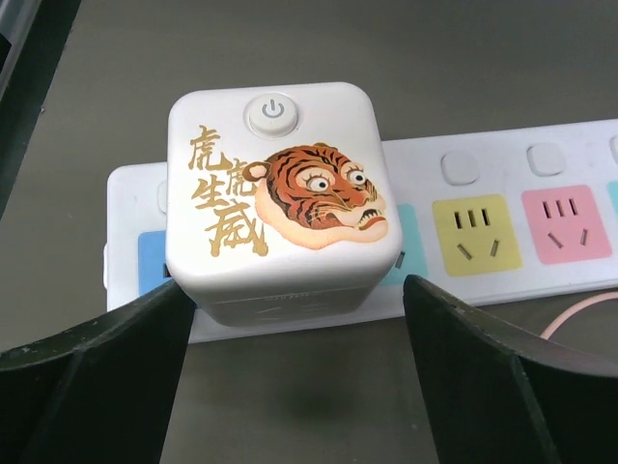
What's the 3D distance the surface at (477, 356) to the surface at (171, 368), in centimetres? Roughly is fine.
~9 cm.

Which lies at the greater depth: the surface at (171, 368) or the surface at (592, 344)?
The surface at (592, 344).

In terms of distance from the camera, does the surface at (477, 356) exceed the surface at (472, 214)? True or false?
False.

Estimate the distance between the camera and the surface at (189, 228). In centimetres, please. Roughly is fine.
~9 cm.

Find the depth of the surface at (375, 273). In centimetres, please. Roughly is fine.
~9 cm.

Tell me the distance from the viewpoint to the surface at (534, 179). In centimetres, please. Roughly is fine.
~17 cm.

